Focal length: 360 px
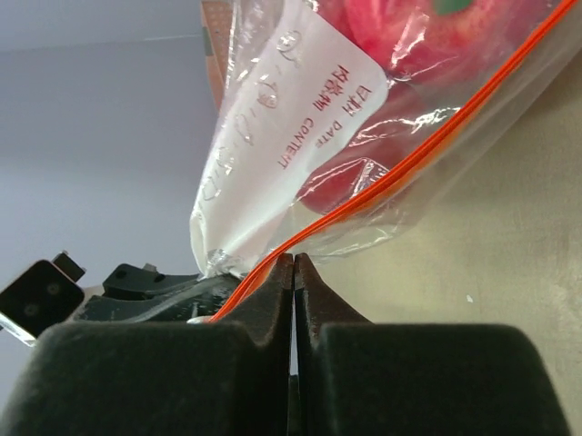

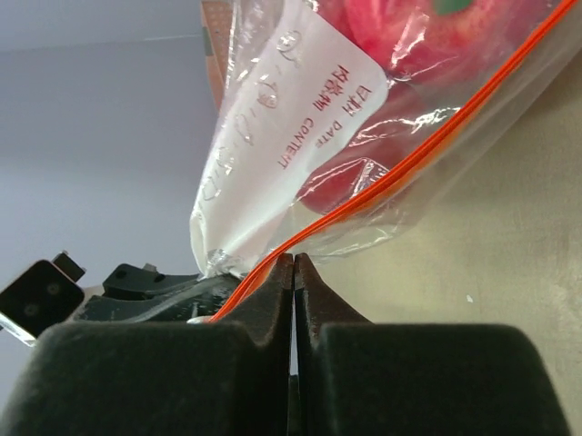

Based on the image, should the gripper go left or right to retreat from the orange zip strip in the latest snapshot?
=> left
